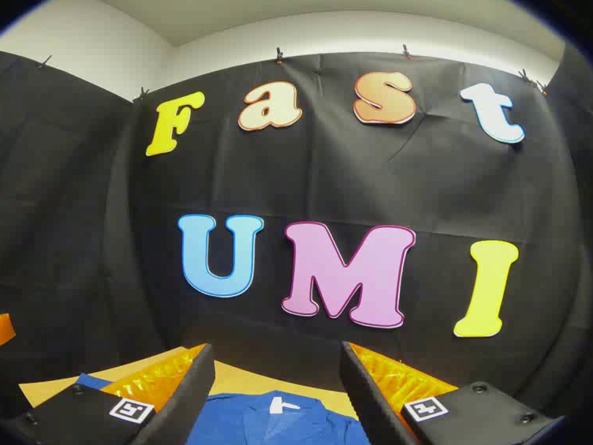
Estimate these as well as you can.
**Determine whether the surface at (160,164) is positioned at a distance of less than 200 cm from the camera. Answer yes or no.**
Yes.

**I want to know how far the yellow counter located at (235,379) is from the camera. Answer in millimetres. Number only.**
698

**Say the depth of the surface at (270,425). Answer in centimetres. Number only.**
43.8

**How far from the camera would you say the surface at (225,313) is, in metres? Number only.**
0.822

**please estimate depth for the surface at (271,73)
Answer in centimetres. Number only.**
86.3

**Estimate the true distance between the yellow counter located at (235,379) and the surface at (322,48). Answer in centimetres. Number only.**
151.6

